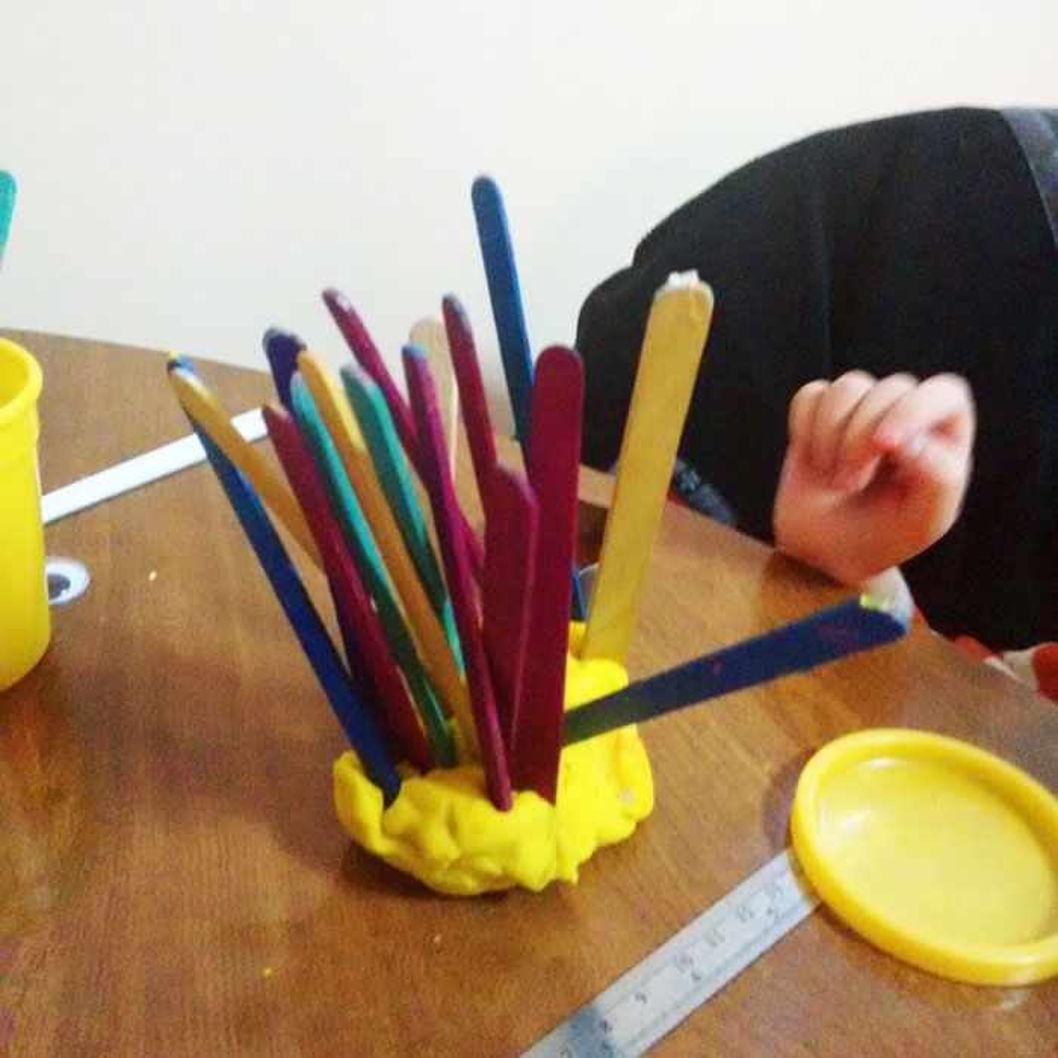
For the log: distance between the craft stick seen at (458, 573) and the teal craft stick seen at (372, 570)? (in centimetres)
~2.7 centimetres
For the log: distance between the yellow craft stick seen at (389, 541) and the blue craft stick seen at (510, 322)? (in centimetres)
~7.4 centimetres
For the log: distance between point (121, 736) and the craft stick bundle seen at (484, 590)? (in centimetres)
~14.5 centimetres
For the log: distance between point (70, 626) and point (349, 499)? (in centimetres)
~16.9 centimetres
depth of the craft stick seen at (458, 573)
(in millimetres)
~371 millimetres
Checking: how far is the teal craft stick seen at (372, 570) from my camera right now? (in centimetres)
~38.8 centimetres
